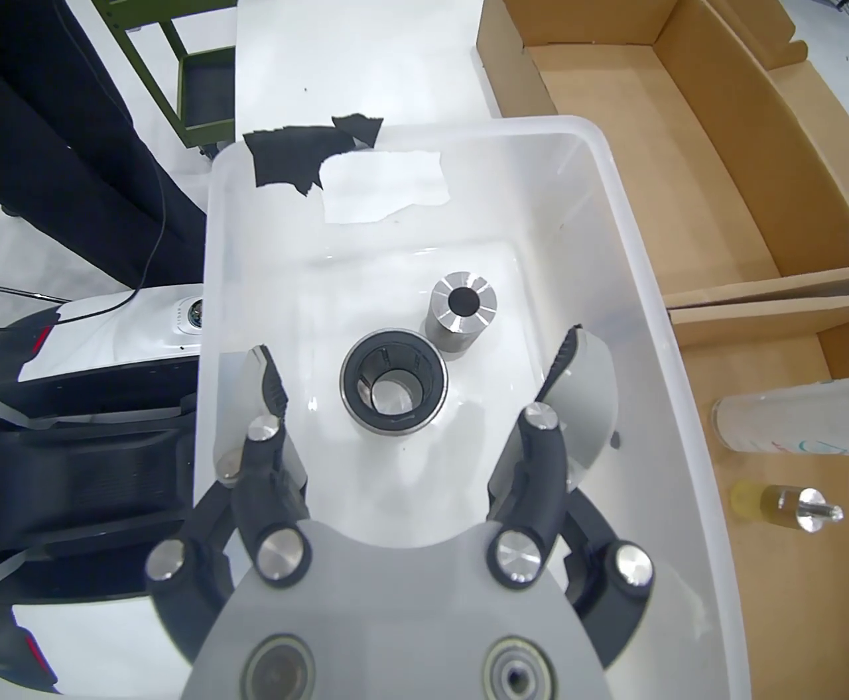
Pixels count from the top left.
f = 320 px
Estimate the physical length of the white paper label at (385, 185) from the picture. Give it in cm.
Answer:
Approximately 7.1 cm
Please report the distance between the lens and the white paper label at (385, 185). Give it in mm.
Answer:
Approximately 182 mm
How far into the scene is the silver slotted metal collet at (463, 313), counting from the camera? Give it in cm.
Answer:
Approximately 18.3 cm
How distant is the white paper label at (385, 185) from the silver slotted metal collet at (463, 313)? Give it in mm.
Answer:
Approximately 87 mm
